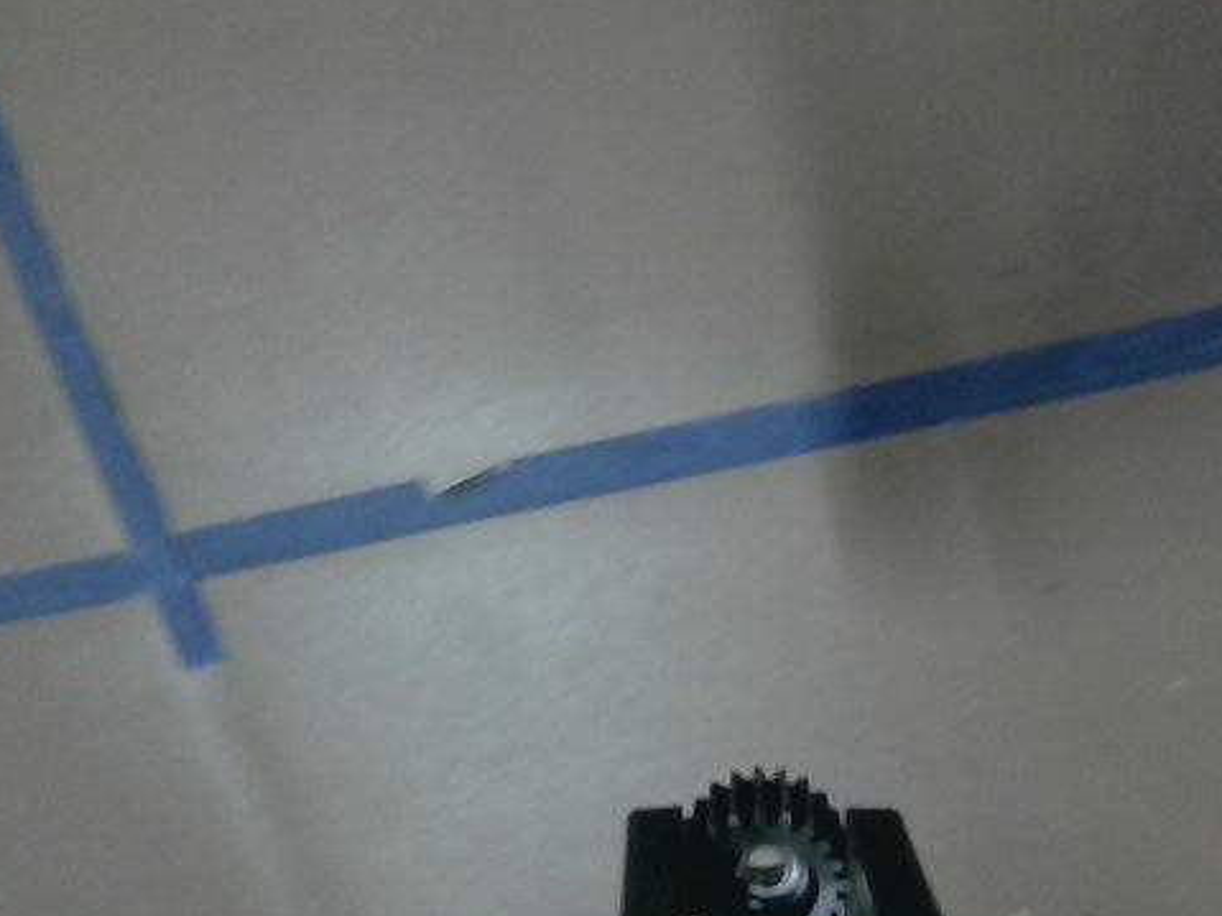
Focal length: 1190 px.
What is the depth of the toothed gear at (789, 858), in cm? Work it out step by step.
Actual size ≈ 1.5 cm
Endpoints: (716, 864), (843, 855)
Size in pixels = √((843 − 716)² + (864 − 855)²) = 127 px
Distance from the camera = focal length × actual size ÷ size in pixels = 1190 × 1.5 ÷ 127 = 14.1 cm
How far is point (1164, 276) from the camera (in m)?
0.19
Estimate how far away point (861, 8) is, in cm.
18.0
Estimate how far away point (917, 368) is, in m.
0.20
